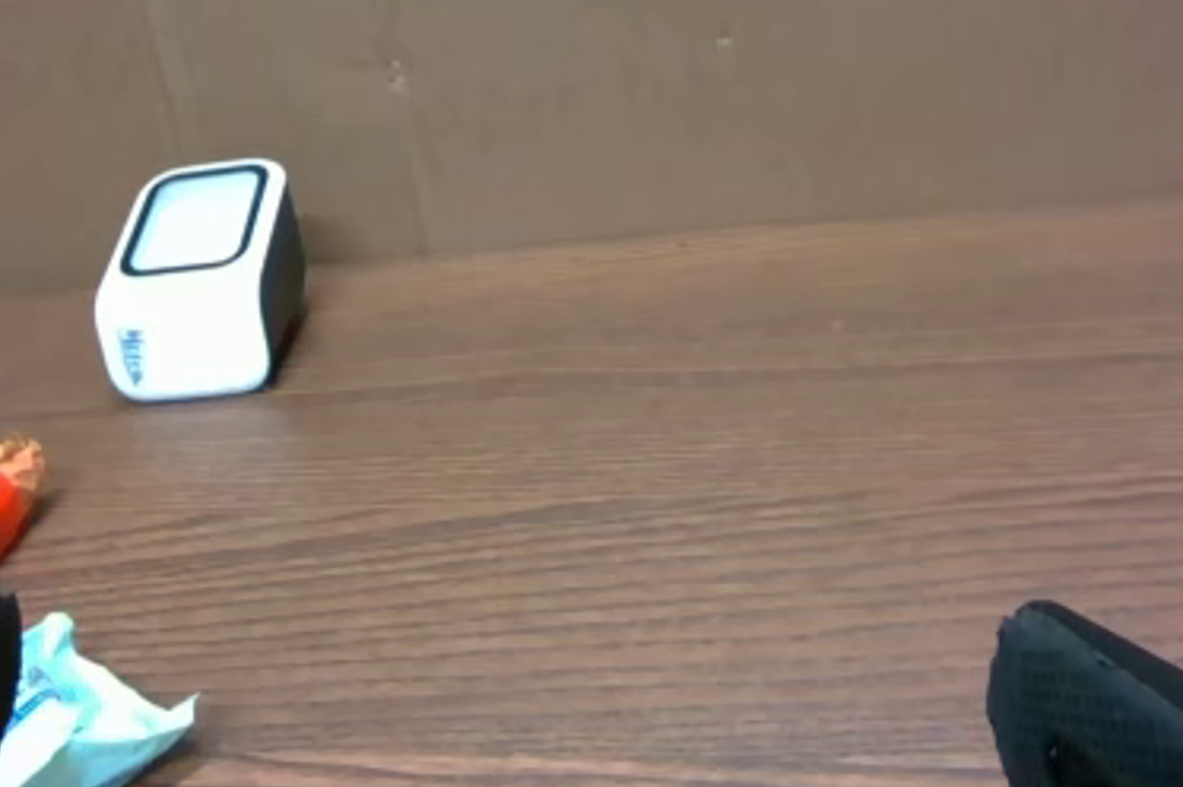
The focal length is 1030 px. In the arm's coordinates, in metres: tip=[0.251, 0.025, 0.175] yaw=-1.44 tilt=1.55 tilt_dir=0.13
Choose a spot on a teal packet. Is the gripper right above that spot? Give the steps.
Teal packet: pixel (87, 731)
Where the gripper would land: below the image
Error right in the image ~ -0.150 m
Error up in the image ~ 0.142 m
Image right, in the arm's axes = (cos(yaw), sin(yaw)) = (cos(-1.44), sin(-1.44)) = (0.130, -0.991)
Image up, in the arm's axes = (-sin(yaw), cos(yaw)) = (0.991, 0.130)
Move = error right * image right + error up * image up = -0.150 * (0.130, -0.991) + 0.142 * (0.991, 0.130) = (0.121, 0.167) m
Target = tip + move = (0.251, 0.025) + (0.121, 0.167) = (0.372, 0.192) m
Length of the move = sqrt(0.121**2 + 0.167**2) = 0.206 m
Lined up (within 0.02 m)? 0.206 >= 0.02, so no
